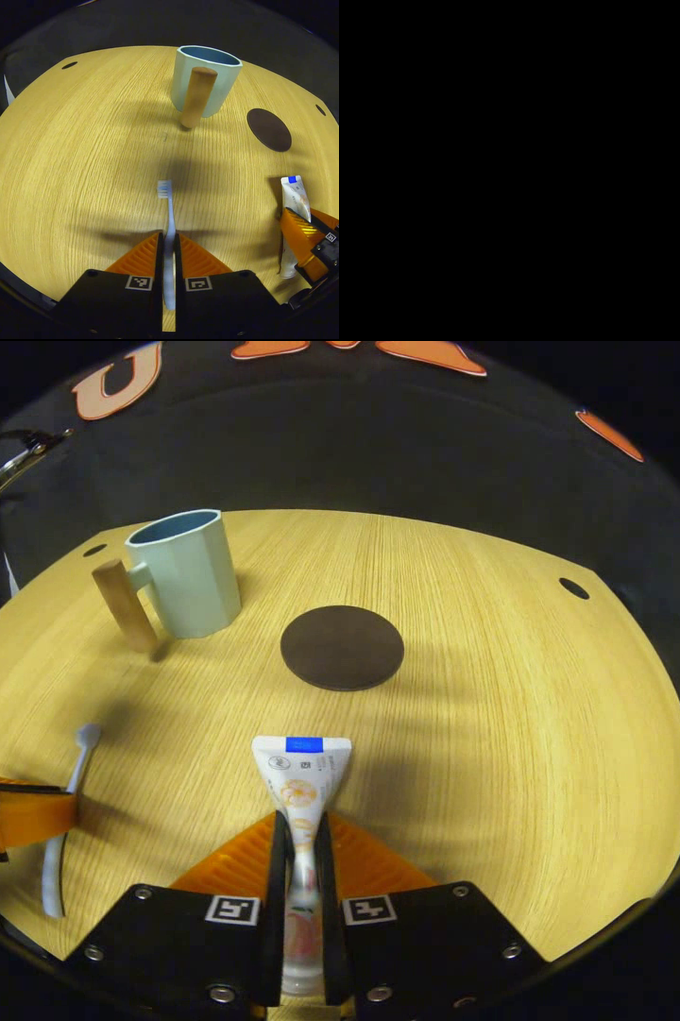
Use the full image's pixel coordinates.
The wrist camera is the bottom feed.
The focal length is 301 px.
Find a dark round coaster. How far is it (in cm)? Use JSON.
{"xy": [342, 647], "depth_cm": 20.5}
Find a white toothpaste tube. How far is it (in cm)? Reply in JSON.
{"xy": [302, 771], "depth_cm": 13.9}
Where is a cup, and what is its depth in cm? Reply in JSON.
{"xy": [185, 572], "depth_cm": 17.8}
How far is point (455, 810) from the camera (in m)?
0.133
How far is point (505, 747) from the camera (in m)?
0.150
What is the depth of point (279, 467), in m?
0.336
